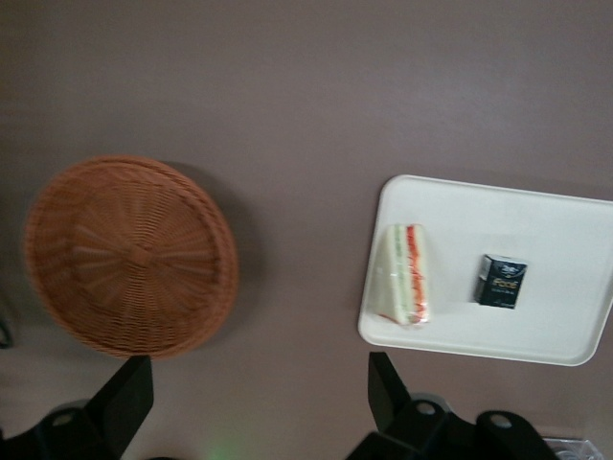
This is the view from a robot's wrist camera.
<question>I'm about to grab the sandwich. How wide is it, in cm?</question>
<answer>7.7</answer>
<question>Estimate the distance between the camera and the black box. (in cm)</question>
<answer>53.0</answer>
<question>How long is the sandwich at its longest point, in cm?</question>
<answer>15.7</answer>
